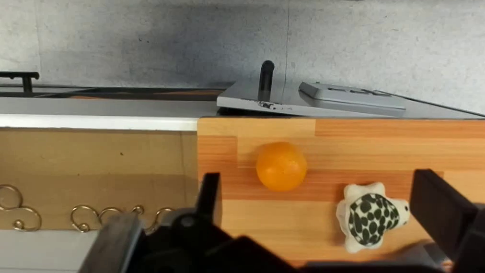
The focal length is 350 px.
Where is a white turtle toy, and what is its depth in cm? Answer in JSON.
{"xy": [370, 217], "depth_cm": 29.2}
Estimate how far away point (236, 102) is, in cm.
32.4
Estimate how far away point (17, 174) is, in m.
0.417
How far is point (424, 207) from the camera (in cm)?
15.1
